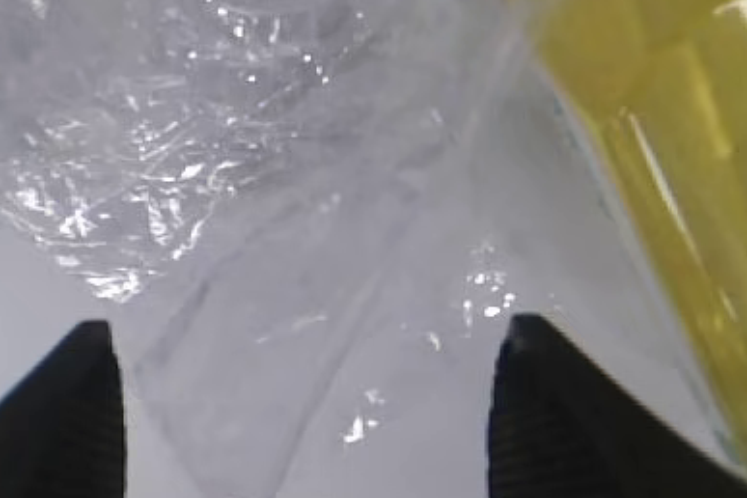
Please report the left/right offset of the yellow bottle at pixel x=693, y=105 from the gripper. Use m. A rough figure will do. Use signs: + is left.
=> -0.05
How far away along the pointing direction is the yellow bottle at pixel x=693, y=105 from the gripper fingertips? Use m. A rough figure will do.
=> 0.02
